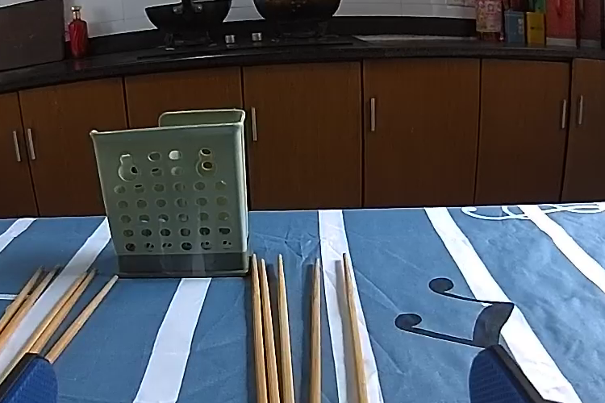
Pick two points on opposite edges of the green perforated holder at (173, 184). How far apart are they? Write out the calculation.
Physical size ≈ 12.6 cm
Edges: (103, 196), (245, 191)
Size in pixels = sqrt((245 - 103)^2 + (196 - 191)^2) = 142 px
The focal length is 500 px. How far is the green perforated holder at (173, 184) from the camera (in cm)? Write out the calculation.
Depth = focal length * physical size / size in pixels = 500 * 12.6 / 142 = 44.4 cm
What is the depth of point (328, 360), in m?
0.330
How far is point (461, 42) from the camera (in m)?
1.686
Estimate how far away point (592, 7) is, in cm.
156.3
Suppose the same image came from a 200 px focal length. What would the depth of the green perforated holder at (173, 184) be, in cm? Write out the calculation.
Depth = focal length * physical size / size in pixels = 200 * 12.6 / 142 = 17.7 cm
